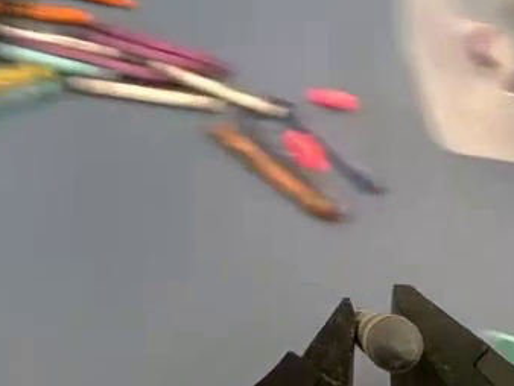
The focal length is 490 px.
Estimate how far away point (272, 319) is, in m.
0.252
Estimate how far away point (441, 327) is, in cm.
8.3
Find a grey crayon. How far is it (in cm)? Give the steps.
Pixel: (390, 339)
Edge pixels: (390, 313), (390, 373)
Size in the image = 373 - 313 = 60 px
Real size ≈ 1.0 cm
Depth = focal length * real size / size in the image = 490 * 1.0 / 60 = 8.2 cm
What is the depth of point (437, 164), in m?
0.345
